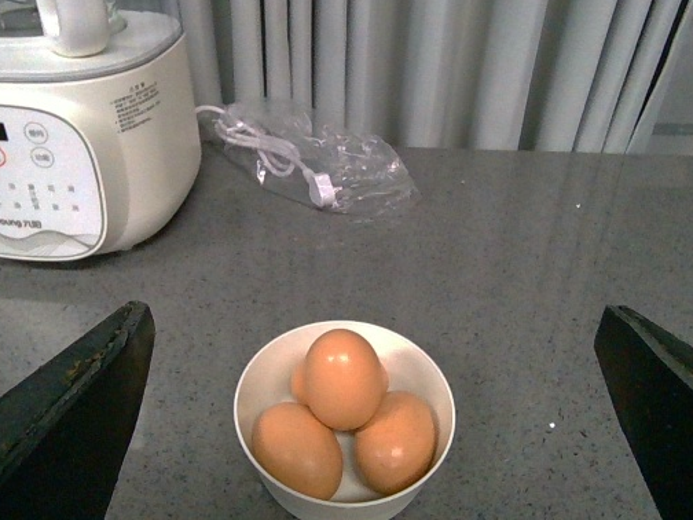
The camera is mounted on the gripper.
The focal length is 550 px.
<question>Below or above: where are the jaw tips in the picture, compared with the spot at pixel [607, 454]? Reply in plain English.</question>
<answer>In the picture, the jaw tips are above the spot at pixel [607, 454].</answer>
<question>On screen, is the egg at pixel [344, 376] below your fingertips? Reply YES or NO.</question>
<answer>YES.</answer>
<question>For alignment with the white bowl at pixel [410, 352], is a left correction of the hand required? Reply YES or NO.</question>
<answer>NO</answer>
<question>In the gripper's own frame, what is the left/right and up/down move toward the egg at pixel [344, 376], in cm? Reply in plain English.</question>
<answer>The in-plane displacement from the gripper axis to the egg at pixel [344, 376] amounts to 0.3 cm right and 14.6 cm down.</answer>
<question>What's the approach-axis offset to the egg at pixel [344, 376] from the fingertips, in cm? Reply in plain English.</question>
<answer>Measured along the approach axis, the fingertips are short of the egg at pixel [344, 376] by 11.7 cm.</answer>
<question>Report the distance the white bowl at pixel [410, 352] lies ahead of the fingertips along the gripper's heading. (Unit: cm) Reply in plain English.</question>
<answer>Along the tool axis, the white bowl at pixel [410, 352] sits beyond the tool tip by 16.1 cm.</answer>
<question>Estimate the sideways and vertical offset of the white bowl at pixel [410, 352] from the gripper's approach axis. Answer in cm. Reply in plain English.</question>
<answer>Aligning the claw with the white bowl at pixel [410, 352] in gripper coordinates takes 4.5 cm right and 17.4 cm down.</answer>
